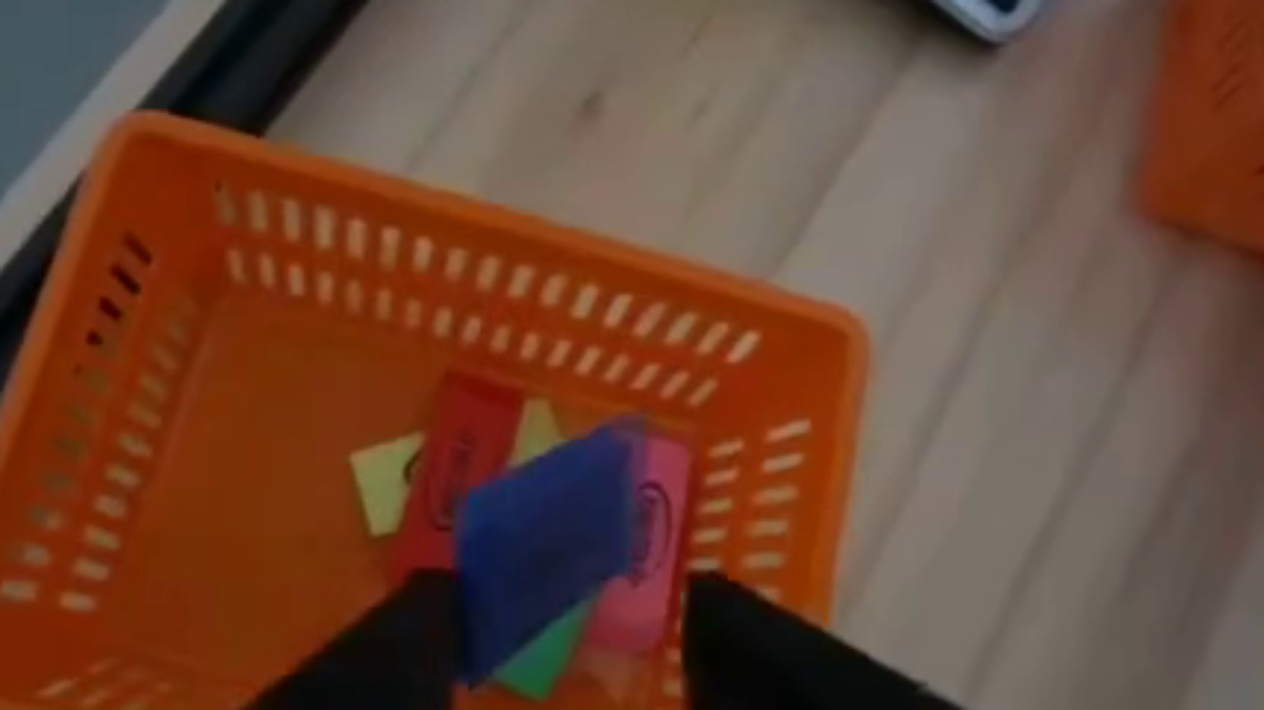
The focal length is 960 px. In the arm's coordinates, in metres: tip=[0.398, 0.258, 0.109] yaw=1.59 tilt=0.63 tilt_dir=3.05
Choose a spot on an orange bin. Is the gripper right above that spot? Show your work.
Orange bin: at (139, 425)
Going straight down, the gripper lands at: (511, 675)
Error right in the picture ≈ -0.081 m
Error up in the picture ≈ 0.053 m
Picture right, in the arm's axes = (cos(yaw), sin(yaw)) = (cos(1.59), sin(1.59)) = (-0.019, 1.000)
Picture up, in the arm's axes = (-sin(yaw), cos(yaw)) = (-1.000, -0.019)
Move = error right × picture right + error up × picture up = -0.081 × (-0.019, 1.000) + 0.053 × (-1.000, -0.019) = (-0.051, -0.082) m
Goal = tip + move = (0.398, 0.258) + (-0.051, -0.082) = (0.347, 0.176) m
Distance to move = √((-0.051)² + (-0.082)²) = 0.097 m
Lined up (within 0.02 m)? 0.097 ≥ 0.02, so no
